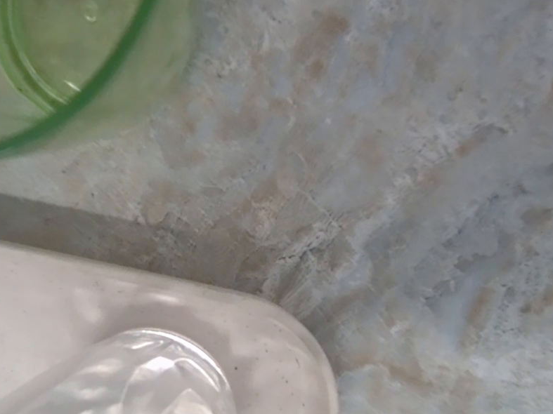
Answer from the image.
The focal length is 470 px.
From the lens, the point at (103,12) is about 13.8 cm away.
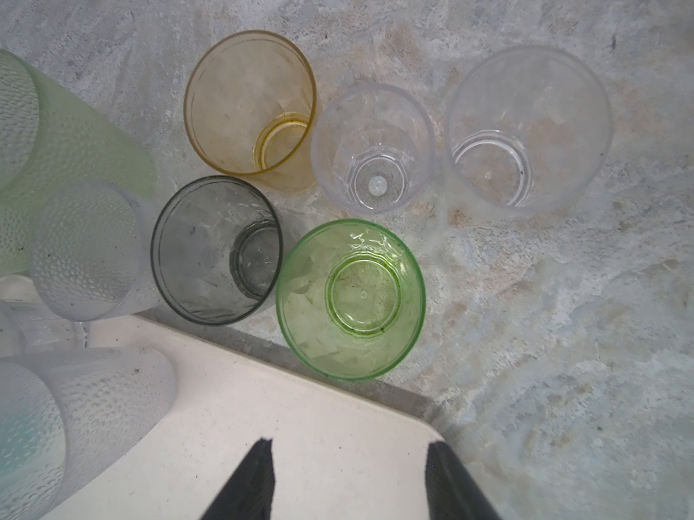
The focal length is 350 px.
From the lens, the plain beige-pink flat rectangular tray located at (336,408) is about 24.1 cm away.
